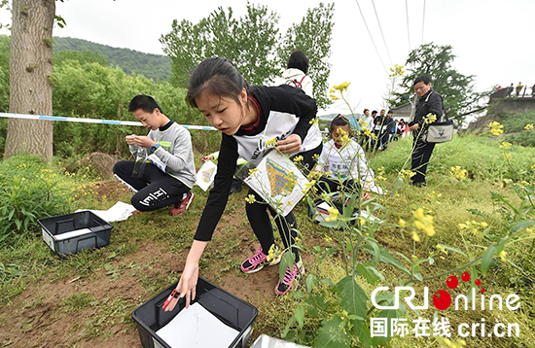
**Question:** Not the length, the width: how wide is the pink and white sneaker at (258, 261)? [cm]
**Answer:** 8.5 centimetres wide.

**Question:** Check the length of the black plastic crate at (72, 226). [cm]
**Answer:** I'd guess 38.7 centimetres.

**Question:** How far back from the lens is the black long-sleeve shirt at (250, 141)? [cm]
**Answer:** It's about 110.7 centimetres away.

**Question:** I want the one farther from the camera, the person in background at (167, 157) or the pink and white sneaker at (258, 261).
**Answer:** The person in background is deeper.

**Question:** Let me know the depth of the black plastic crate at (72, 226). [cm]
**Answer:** 159.0 centimetres from the camera.

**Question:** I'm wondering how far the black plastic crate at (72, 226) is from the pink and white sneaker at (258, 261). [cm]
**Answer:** My estimate is 116.3 centimetres.

